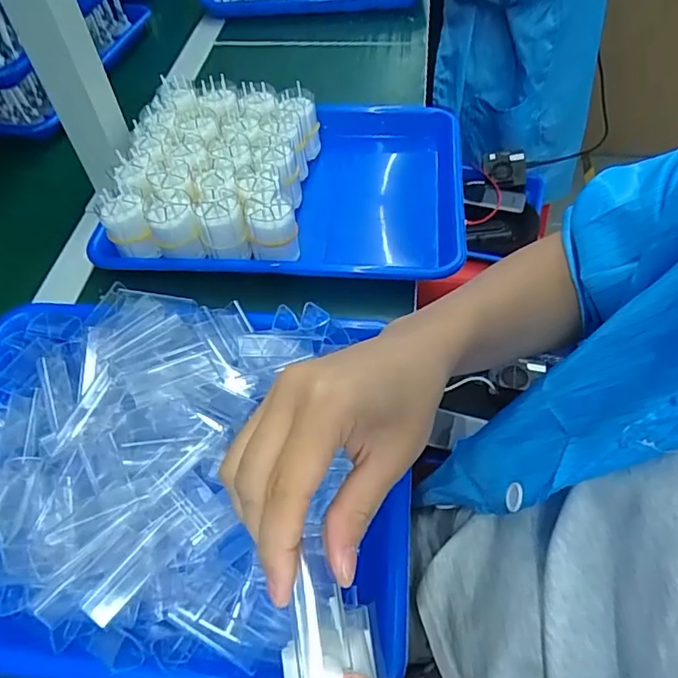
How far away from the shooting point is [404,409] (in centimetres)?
23.4

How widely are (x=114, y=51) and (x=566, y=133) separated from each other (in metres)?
0.899

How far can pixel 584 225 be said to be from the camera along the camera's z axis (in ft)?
1.080

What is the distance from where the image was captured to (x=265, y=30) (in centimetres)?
74.1

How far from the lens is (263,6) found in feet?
2.434

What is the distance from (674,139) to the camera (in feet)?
4.560

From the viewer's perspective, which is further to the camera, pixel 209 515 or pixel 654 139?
pixel 654 139

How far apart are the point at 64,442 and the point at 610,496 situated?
322 millimetres

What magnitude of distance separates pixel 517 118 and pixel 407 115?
615 millimetres

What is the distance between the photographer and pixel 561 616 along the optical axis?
320mm

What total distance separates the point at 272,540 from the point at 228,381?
18.4cm

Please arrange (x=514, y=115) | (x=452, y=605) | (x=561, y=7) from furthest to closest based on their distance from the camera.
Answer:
(x=514, y=115), (x=561, y=7), (x=452, y=605)

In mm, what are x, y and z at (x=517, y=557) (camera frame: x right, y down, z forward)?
(131, 160, 389)

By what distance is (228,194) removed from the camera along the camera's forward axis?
0.447 metres

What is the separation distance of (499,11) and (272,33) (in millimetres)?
440

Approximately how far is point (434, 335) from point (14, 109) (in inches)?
23.77

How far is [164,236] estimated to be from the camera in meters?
0.447

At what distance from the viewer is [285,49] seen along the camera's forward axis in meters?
0.727

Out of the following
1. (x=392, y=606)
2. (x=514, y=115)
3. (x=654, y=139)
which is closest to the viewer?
(x=392, y=606)

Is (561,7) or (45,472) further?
(561,7)

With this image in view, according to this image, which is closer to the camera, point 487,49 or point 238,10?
point 238,10

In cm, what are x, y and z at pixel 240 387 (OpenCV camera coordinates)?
(-6.9, 3.4, 37.1)

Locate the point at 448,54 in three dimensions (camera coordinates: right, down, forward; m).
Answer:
(0.211, -0.550, 1.029)
